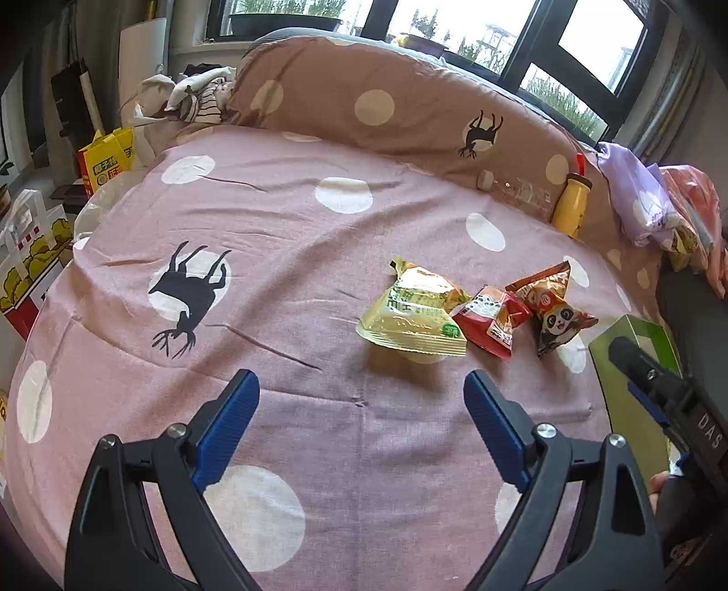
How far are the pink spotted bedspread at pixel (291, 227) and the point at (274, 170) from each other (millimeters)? About 110 mm, straight-line.
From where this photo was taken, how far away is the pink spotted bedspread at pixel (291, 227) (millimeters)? Close to 256 mm.
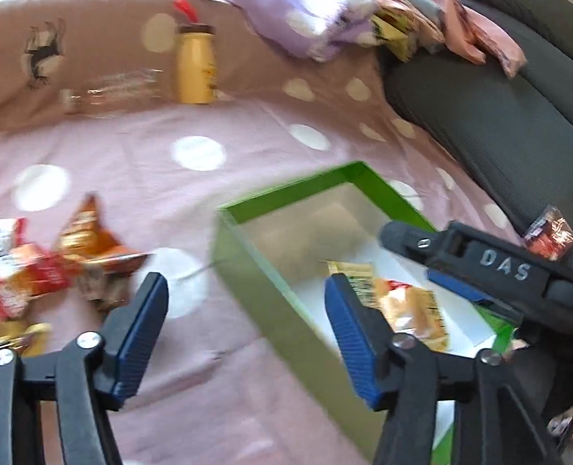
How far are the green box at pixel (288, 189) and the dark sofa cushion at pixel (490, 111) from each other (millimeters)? About 669 mm, straight-line.
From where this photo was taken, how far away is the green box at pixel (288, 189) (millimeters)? Close to 295 mm.
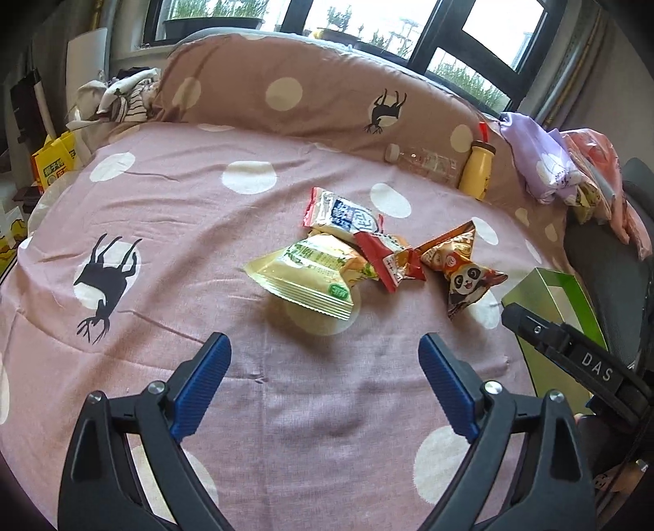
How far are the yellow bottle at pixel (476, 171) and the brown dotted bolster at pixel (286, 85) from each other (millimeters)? About 443 mm, straight-line.
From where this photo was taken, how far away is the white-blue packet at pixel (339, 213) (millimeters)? Close to 263 mm.
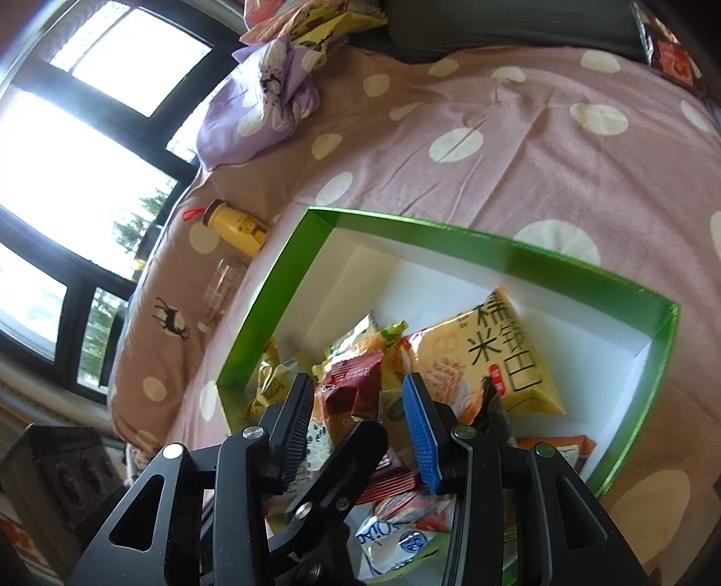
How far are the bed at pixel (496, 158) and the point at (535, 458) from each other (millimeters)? About 261 mm, straight-line.
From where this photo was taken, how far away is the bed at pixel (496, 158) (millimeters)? Close to 220 mm.
